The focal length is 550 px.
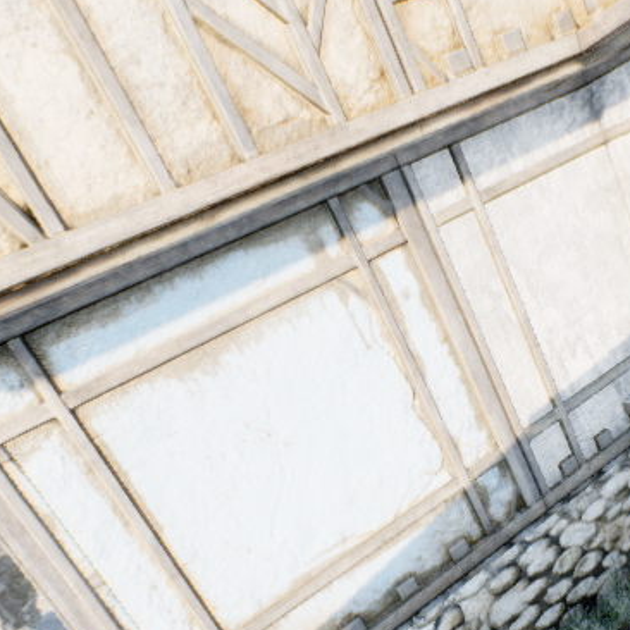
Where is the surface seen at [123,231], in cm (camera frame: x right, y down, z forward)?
(-86, -36, 283)

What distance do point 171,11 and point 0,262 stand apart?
4.62ft

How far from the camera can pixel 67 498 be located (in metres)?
3.27

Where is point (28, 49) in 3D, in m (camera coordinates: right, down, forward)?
(-1.20, -1.12, 2.83)

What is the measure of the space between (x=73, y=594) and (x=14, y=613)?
1113 inches

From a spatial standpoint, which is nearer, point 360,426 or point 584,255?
point 360,426

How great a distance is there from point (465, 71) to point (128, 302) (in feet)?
7.78

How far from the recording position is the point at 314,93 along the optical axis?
312 cm

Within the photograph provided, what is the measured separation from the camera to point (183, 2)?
2976 millimetres

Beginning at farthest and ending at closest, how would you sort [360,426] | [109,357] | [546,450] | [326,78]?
[546,450] → [360,426] → [109,357] → [326,78]

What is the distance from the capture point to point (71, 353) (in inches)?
131

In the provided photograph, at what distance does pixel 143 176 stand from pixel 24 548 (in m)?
2.11

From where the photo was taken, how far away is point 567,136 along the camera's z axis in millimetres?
4310

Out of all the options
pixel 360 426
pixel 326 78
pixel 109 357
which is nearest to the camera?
pixel 326 78

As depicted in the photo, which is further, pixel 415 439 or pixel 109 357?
pixel 415 439

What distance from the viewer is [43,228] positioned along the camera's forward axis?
109 inches

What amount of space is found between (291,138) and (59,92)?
3.41 ft

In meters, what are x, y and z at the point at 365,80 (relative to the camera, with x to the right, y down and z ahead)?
(0.31, -1.27, 3.24)

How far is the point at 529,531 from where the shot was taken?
12.9 feet

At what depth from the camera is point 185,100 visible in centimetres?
299

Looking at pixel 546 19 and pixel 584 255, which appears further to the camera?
pixel 584 255

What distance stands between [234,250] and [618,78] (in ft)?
10.3

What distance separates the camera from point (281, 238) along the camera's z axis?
3.67m
